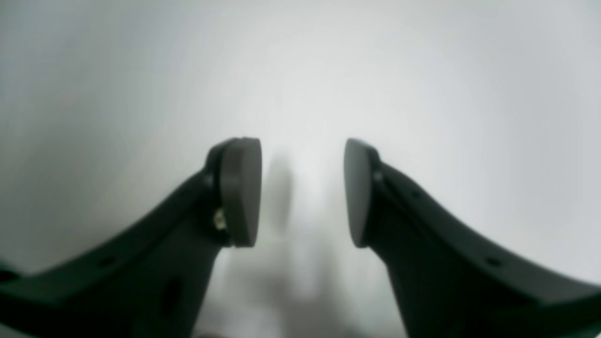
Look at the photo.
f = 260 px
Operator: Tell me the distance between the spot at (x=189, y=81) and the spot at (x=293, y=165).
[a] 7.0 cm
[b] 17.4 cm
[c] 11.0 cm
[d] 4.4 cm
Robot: c
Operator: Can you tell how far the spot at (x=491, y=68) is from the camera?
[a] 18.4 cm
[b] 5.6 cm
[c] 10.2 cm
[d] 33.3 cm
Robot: a
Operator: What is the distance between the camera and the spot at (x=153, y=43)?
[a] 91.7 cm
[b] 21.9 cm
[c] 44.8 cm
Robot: b
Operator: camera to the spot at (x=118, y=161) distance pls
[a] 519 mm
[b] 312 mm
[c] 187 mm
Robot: c
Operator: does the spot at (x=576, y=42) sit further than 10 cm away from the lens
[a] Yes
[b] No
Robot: a
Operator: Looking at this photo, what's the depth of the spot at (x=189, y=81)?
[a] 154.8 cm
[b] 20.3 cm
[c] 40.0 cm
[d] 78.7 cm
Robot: b
